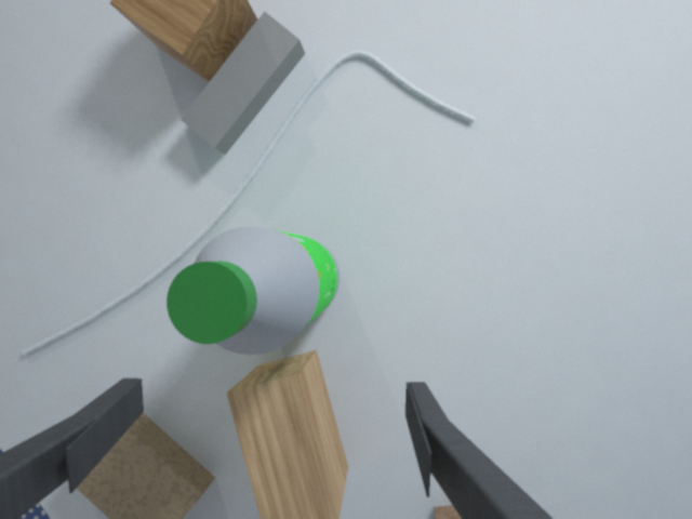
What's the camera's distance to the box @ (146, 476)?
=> 32.3 cm
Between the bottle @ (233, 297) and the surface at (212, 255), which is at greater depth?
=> the surface at (212, 255)
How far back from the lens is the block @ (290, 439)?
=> 27.0 cm
